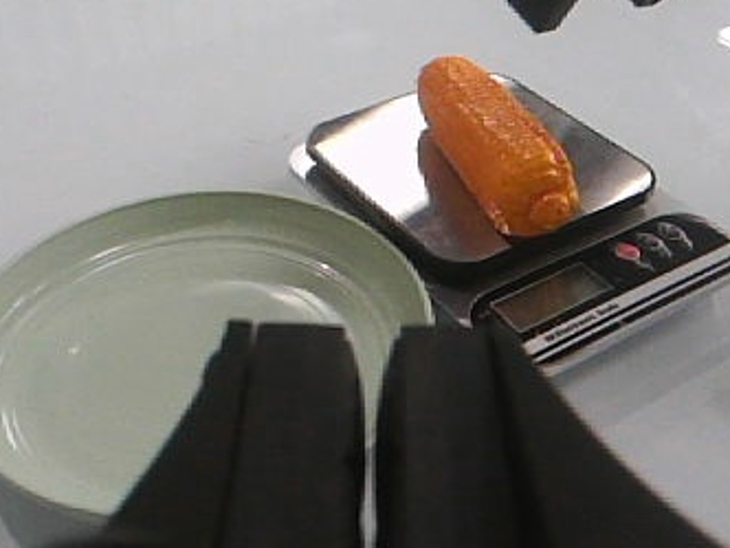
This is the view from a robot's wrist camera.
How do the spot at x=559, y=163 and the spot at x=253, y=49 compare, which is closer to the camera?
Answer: The spot at x=559, y=163.
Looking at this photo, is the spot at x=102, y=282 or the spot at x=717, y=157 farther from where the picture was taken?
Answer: The spot at x=717, y=157.
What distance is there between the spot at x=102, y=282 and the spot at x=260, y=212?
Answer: 8.2 cm.
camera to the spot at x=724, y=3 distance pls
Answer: 77.8 cm.
